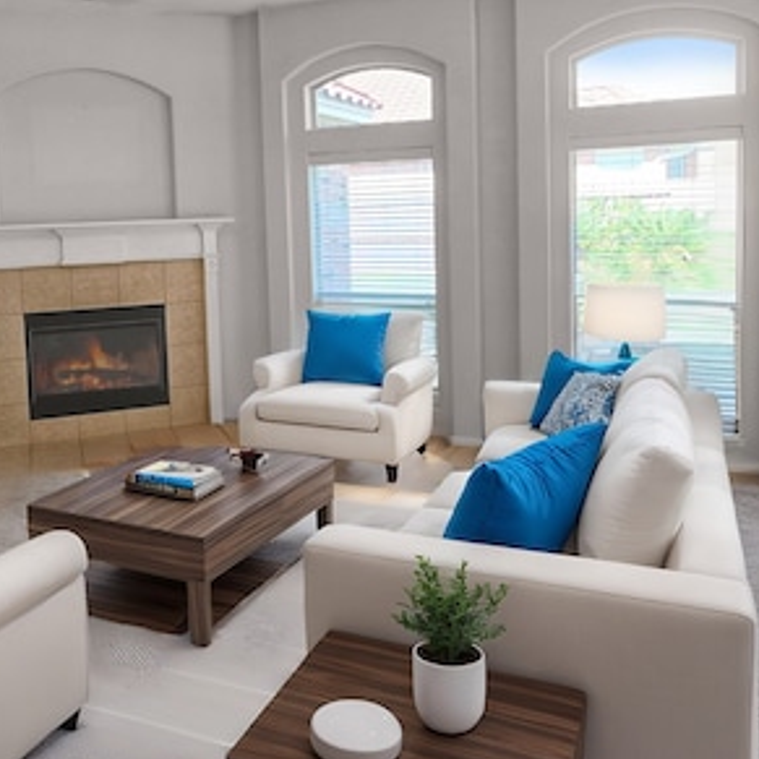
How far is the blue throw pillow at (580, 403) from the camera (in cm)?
423.4
